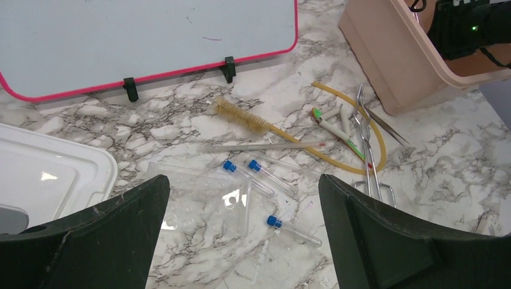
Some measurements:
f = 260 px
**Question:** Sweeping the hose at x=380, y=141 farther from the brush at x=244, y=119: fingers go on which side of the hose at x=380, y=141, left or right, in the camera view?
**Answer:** left

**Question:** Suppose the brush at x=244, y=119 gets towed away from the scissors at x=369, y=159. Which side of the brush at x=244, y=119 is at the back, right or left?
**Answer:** right

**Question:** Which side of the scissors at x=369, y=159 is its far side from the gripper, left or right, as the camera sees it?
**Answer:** right

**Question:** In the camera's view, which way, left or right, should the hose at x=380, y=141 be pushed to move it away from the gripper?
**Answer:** right

